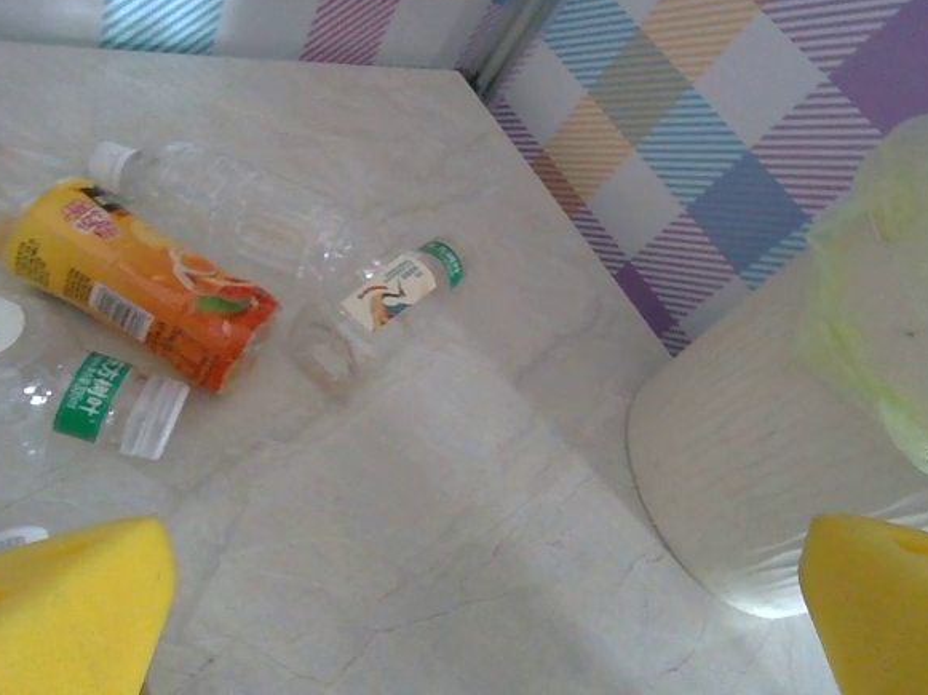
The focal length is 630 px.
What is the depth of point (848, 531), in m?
0.083
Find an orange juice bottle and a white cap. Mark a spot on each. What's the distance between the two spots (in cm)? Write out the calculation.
Orange juice bottle: pixel (63, 235), depth ≈ 30.7 cm
White cap: pixel (155, 414), depth ≈ 29.3 cm
Offset in the image plane ≈ 10.1 cm
Depth offset = 30.7 − 29.3 = 1.4 cm
Distance = √(offset in the image plane² + depth offset²) = √(10.1² + 1.4²) = 10.2 cm
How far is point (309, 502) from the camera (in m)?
0.353
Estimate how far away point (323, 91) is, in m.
0.577
